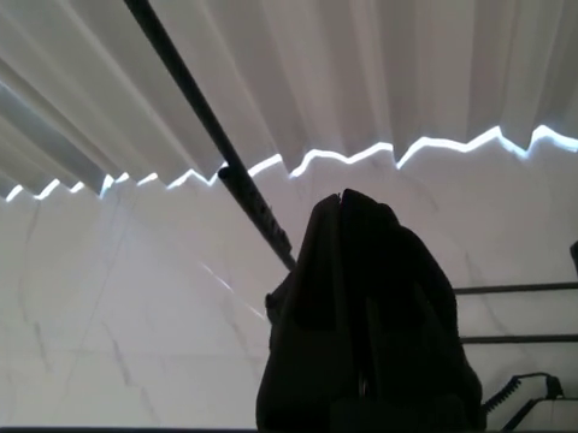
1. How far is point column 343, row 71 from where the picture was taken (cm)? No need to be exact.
About 117 cm
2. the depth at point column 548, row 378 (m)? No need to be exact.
About 0.94 m
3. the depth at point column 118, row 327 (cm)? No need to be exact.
About 140 cm
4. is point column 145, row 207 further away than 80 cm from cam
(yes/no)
Yes
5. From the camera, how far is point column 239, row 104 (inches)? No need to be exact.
About 53 in
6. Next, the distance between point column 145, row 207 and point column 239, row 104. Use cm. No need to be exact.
About 64 cm
